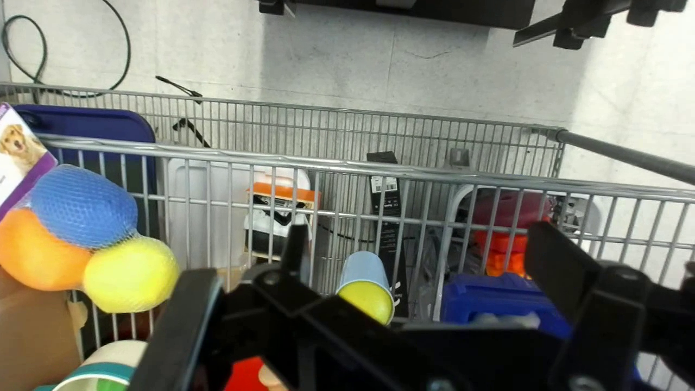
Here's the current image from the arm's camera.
> Which one is more distant from the lens: the shelf @ (x=336, y=164) or the spot at pixel (x=151, y=95)?
spot at pixel (x=151, y=95)
> Which one is more distant from the lens: the cup @ (x=363, y=267) or the spot at pixel (x=94, y=62)?
spot at pixel (x=94, y=62)
> Which one is more distant from the lens: the spot at pixel (x=610, y=139) or the spot at pixel (x=221, y=254)?
spot at pixel (x=610, y=139)
> Which one is more distant from the lens: the spot at pixel (x=274, y=26) or the spot at pixel (x=21, y=184)?
spot at pixel (x=274, y=26)
> How far do you reckon the cup @ (x=363, y=267) is from the shelf @ (x=336, y=164) (cm)? Leave out the unit.
9.7
> From where this photo was taken, how far away is the spot at pixel (x=81, y=61) (cm)? Leave out the unit.
103.1
